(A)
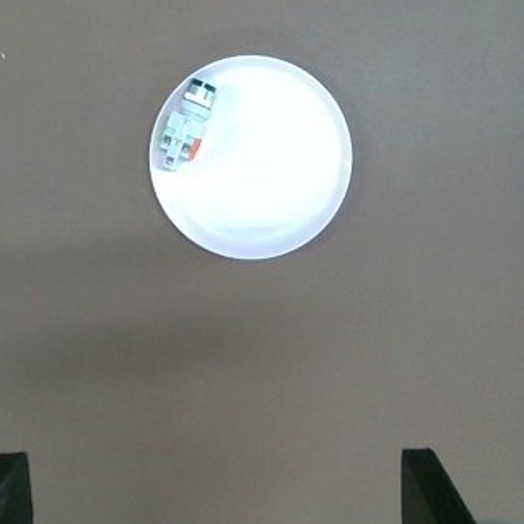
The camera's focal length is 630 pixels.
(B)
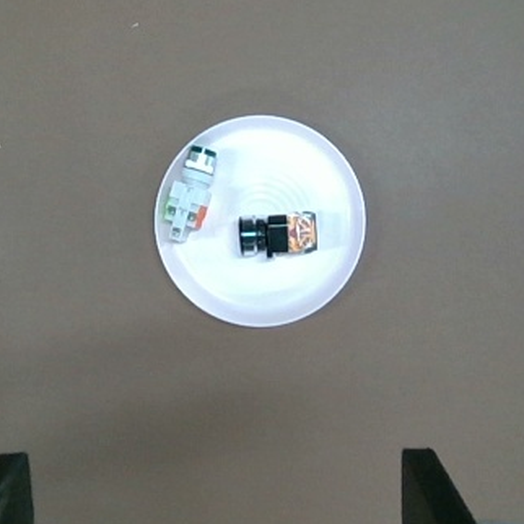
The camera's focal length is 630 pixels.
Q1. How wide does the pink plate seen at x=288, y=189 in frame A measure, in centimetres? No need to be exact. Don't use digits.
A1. Eighteen centimetres

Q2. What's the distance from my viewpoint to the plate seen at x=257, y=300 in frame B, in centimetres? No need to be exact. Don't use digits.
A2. Fifty-six centimetres

